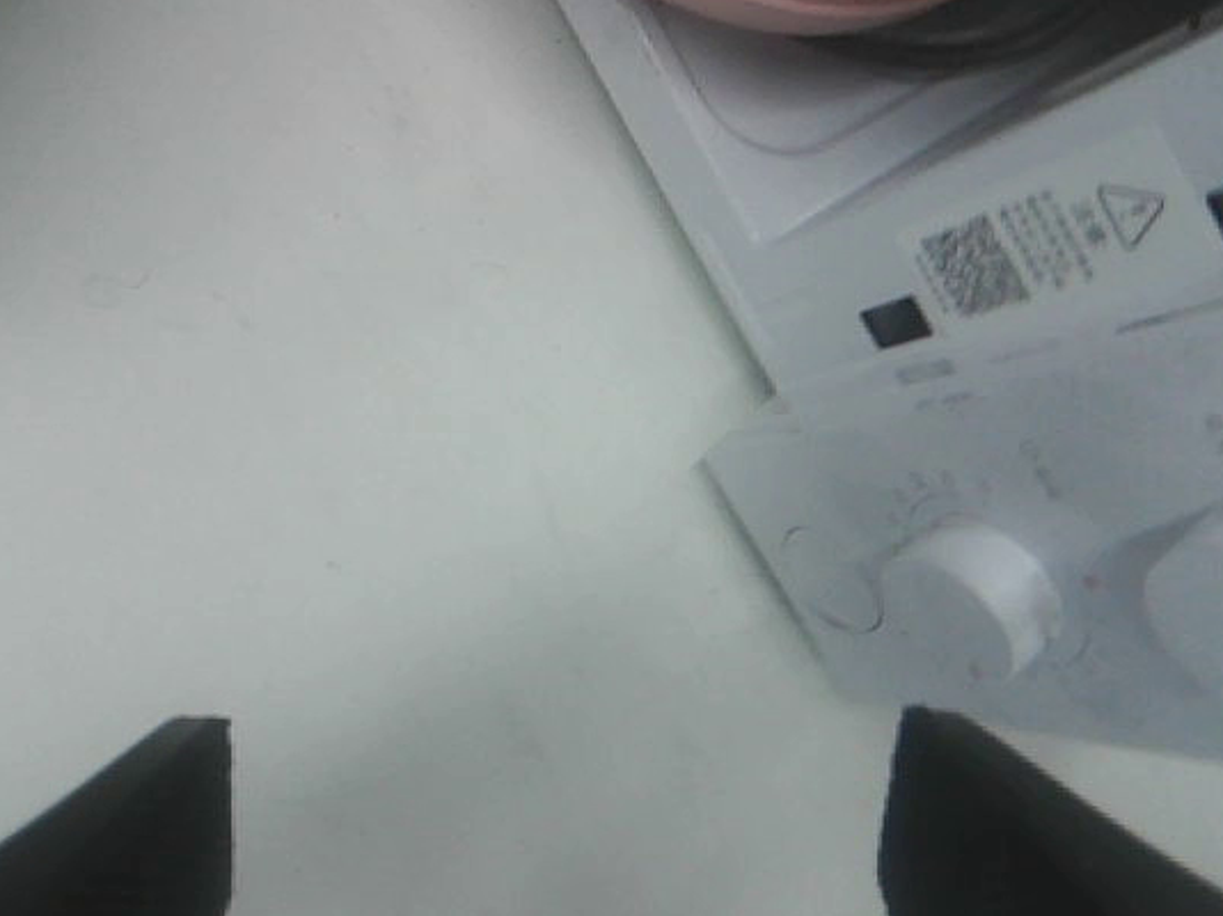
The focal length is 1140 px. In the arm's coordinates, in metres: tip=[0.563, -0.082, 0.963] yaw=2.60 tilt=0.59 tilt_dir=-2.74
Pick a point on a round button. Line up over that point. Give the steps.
Round button: at (976, 610)
Spot straight below the gripper: (276, 688)
Error right in the picture ≈ 0.136 m
Error up in the picture ≈ 0.021 m
Picture right, in the arm's axes = (cos(yaw), sin(yaw)) = (cos(2.60), sin(2.60)) = (-0.857, 0.516)
Picture up, in the arm's axes = (-sin(yaw), cos(yaw)) = (-0.516, -0.857)
Move = error right × picture right + error up × picture up = 0.136 × (-0.857, 0.516) + 0.021 × (-0.516, -0.857) = (-0.127, 0.052) m
Target = tip + move = (0.563, -0.082) + (-0.127, 0.052) = (0.436, -0.030) m
Distance to move = √((-0.127)² + 0.052²) = 0.137 m
Lined up already (within 0.02 m)? 0.137 ≥ 0.02, so no
